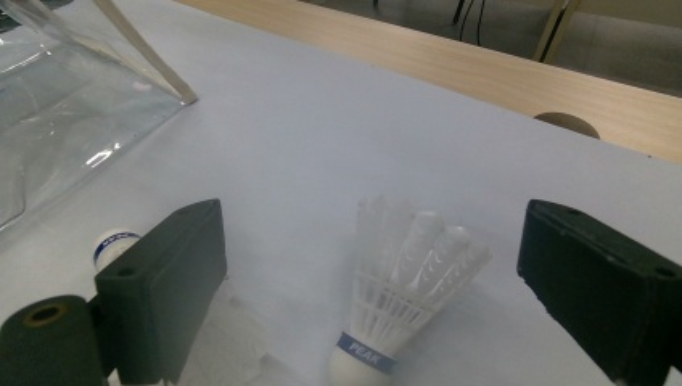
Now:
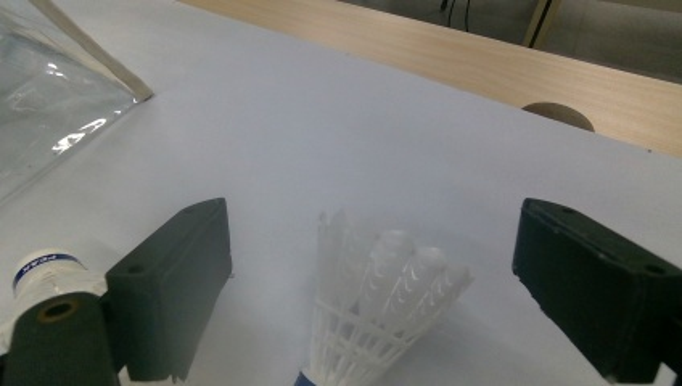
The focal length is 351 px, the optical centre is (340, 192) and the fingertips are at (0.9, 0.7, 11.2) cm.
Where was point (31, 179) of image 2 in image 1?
[94, 171]
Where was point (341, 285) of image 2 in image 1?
[380, 258]
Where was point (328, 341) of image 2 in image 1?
[368, 306]
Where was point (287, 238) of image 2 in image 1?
[323, 225]
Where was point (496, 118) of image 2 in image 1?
[510, 125]
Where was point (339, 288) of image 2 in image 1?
[378, 261]
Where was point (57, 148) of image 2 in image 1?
[114, 145]
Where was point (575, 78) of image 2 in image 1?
[583, 90]
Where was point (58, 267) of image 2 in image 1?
[132, 243]
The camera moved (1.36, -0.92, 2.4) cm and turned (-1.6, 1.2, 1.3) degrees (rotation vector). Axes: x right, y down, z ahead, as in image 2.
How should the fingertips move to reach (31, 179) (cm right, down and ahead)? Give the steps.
Same point in image 1: (94, 171)
Lens distortion: small
Corrected for the turn = (94, 171) rotated by (1.6, -1.2, -1.3) degrees = (82, 167)
Shift in x = 82 - 31 = 51 px
Pixels from centre = 82 - 340 = -258 px
Depth = (focal length * move right - pixels from centre * move ahead) / shift = (351 * 1.36 - (-258) * 2.4) / 51 = (477.36 - (-619.2)) / 51 = 1096.56 / 51 = 21.5 cm
Right of the camera ≈ -19.2 cm
Down from the camera ≈ -0.8 cm
From the fingertips = (right, down, depth) - fingertips = (-19.2, -0.8, 21.5) - (0.9, 0.7, 11.2) = (-20.1, -1.5, 10.3) cm
Between the fingers? no
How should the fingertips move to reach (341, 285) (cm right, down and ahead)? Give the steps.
Same point in image 1: (380, 258)
Lens distortion: small
Corrected for the turn = (380, 258) rotated by (1.6, -1.2, -1.3) degrees = (374, 247)
Shift in y = 247 - 285 = -38 px
Pixels from centre = 247 - 192 = 55 px
Depth = (focal length * move down - pixels from centre * move ahead) / shift = (351 * (-0.92) - 55 * 2.4) / (-38) = (-322.92 - 132) / (-38) = -454.92 / (-38) = 12.0 cm
Right of the camera = (x - centre x) * depth / focal length = (341 - 340) * 12.0 / 351 = 0.0 cm
Down from the camera = (y - centre y) * depth / focal length = (285 - 192) * 12.0 / 351 = 3.2 cm
From the fingertips = (right, down, depth) - fingertips = (0.0, 3.2, 12.0) - (0.9, 0.7, 11.2) = (-0.9, 2.5, 0.8) cm
Between the fingers? no
